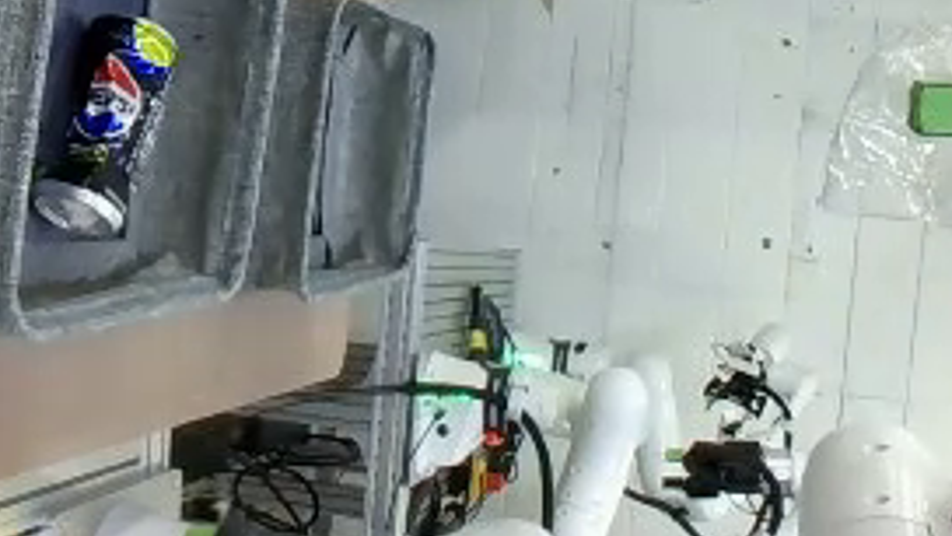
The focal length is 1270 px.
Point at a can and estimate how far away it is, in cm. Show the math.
Position in the image: (82, 194)
Edges: (70, 232), (139, 19)
Span in the image = sqrt((139 - 70)**2 + (232 - 19)**2) = 224 px
Real span ~ 12.0 cm
Depth = focal length * real span / span in the image = 1270 * 12.0 / 224 = 68.0 cm
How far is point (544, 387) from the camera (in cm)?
210.8
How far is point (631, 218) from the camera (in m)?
3.631
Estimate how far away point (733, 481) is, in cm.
204.5
